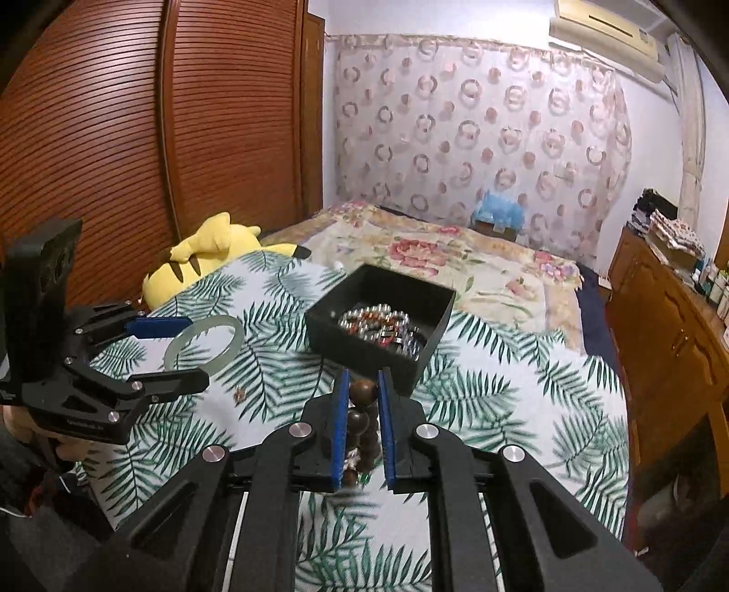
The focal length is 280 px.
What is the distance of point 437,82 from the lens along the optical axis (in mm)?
1469

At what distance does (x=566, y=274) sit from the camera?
3.498 feet

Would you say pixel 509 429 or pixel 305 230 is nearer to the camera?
pixel 509 429

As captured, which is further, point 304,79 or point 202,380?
point 304,79

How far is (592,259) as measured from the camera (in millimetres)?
1532

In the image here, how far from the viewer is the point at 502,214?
5.687ft

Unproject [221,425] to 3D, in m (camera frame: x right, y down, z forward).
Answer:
(-0.141, 0.118, 0.237)

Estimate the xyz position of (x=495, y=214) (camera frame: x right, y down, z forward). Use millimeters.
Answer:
(933, -660, 1760)

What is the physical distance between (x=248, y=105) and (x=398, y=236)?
36.72 inches

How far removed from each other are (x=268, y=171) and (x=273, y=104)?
1.098ft

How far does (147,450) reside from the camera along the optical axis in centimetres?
19.7

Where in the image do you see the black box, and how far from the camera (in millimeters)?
[428,292], 340 millimeters

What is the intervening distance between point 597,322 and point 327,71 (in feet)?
8.287

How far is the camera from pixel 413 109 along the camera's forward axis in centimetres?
167.2

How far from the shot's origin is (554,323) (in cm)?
79.8

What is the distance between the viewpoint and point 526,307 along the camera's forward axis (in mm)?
874

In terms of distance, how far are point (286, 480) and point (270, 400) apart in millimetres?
223

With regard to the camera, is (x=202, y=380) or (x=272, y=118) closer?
(x=202, y=380)
